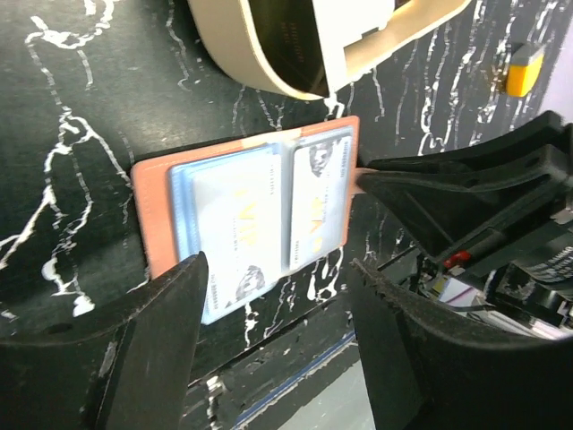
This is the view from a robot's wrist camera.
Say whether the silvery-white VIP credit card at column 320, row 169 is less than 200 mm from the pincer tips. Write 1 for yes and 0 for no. 1
